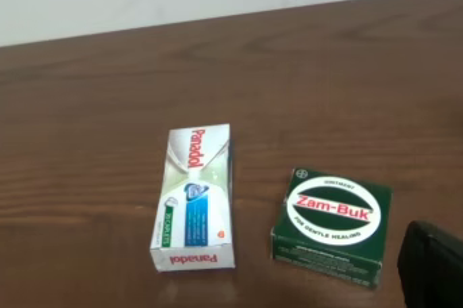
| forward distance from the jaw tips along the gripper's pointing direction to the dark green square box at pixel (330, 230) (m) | 0.128 |
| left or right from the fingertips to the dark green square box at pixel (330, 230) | right |
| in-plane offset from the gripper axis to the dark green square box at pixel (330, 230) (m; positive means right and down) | [0.090, 0.117] |
